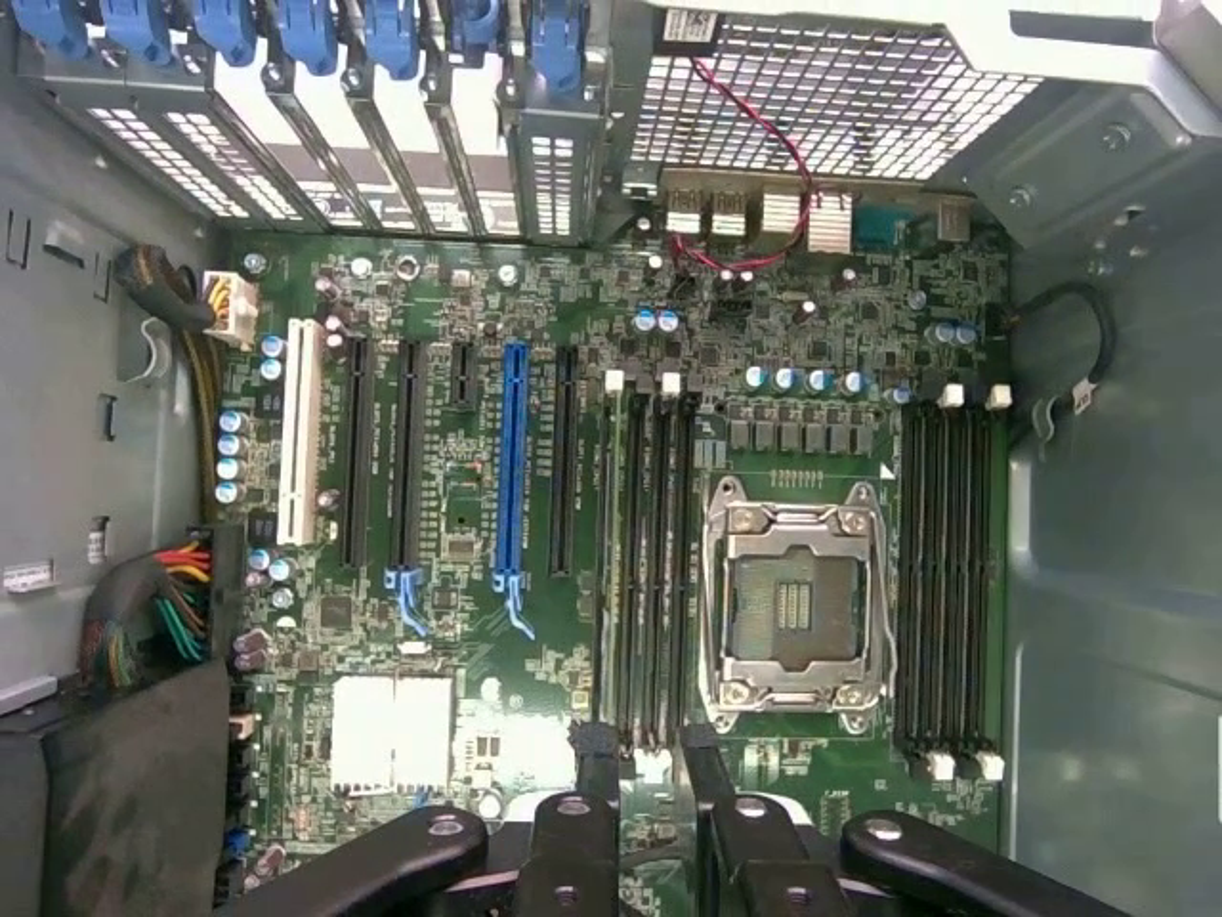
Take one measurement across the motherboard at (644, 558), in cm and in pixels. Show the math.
Real size ≈ 30.4 cm
Edge pixels: (251, 560), (1001, 557)
Size in pixels = sqrt((1001 - 251)^2 + (560 - 557)^2) = 750 px
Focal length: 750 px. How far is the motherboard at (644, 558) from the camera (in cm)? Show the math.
Depth = focal length * real size / size in pixels = 750 * 30.4 / 750 = 30.4 cm
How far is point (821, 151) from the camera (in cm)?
26.1
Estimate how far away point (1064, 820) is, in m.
0.276
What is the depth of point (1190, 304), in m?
0.230
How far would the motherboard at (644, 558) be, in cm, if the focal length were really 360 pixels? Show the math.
Depth = focal length * real size / size in pixels = 360 * 30.4 / 750 = 14.6 cm
